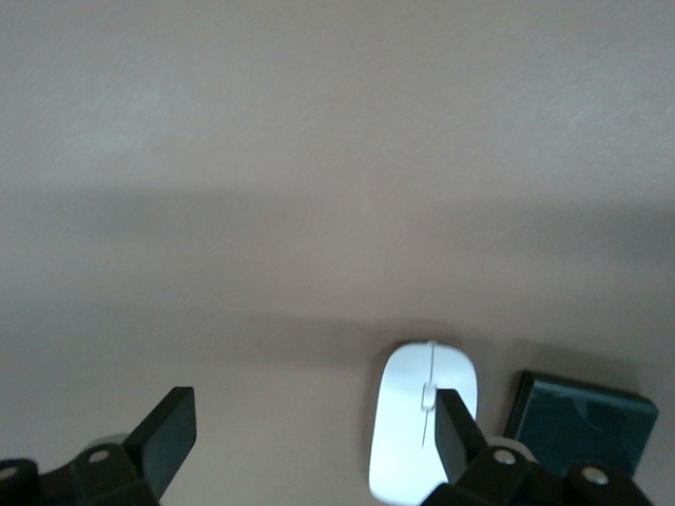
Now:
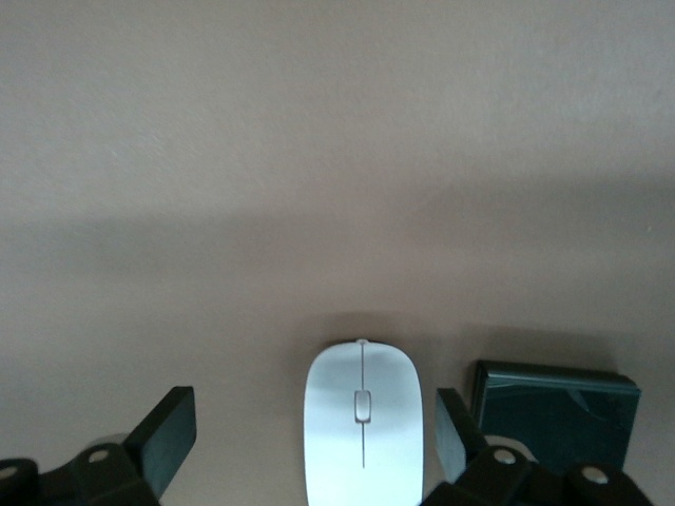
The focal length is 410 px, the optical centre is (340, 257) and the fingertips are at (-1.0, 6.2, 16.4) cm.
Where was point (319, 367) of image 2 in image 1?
[396, 359]
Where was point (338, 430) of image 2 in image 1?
[406, 414]
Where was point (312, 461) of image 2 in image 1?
[381, 437]
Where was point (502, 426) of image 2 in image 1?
[539, 431]
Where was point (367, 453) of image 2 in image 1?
[427, 437]
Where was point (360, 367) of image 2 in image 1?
[430, 363]
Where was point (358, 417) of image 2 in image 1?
[423, 406]
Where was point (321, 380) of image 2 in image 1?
[397, 370]
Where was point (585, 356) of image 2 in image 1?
[615, 378]
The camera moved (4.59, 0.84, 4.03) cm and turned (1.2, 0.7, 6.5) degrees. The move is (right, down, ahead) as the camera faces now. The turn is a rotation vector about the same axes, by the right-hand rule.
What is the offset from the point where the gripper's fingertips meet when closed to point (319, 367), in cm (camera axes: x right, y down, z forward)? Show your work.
In image 1: (396, 359)
Lens distortion: small
Without the rotation = (396, 359) rotated by (-1.2, -0.7, -6.5) degrees = (403, 361)
Shift in x = 403 - 319 = 84 px
Pixels from centre = 403 - 340 = 63 px
Depth = (focal length * move right - pixels from centre * move ahead) / shift = (410 * 4.59 - 63 * 4.03) / 84 = (1881.9 - 253.89) / 84 = 1628.01 / 84 = 19.4 cm
Right of the camera = (x - centre x) * depth / focal length = (319 - 340) * 19.4 / 410 = -1.0 cm
Down from the camera = (y - centre y) * depth / focal length = (367 - 257) * 19.4 / 410 = 5.2 cm
Offset = (right, down, depth) - fingertips = (-1.0, 5.2, 19.4) - (-1.0, 6.2, 16.4) = (0.0, -1.0, 3.0) cm
Between the fingers? no
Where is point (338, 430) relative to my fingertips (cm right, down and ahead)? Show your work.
In image 1: (406, 414)
Lens distortion: small
Without the rotation = (406, 414) rotated by (-1.2, -0.7, -6.5) degrees = (419, 415)
Shift in x = 419 - 338 = 81 px
Pixels from centre = 419 - 340 = 79 px
Depth = (focal length * move right - pixels from centre * move ahead) / shift = (410 * 4.59 - 79 * 4.03) / 81 = (1881.9 - 318.37) / 81 = 1563.53 / 81 = 19.3 cm
Right of the camera = (x - centre x) * depth / focal length = (338 - 340) * 19.3 / 410 = -0.1 cm
Down from the camera = (y - centre y) * depth / focal length = (430 - 257) * 19.3 / 410 = 8.1 cm
Offset = (right, down, depth) - fingertips = (-0.1, 8.1, 19.3) - (-1.0, 6.2, 16.4) = (0.9, 1.9, 2.9) cm
Between the fingers? no
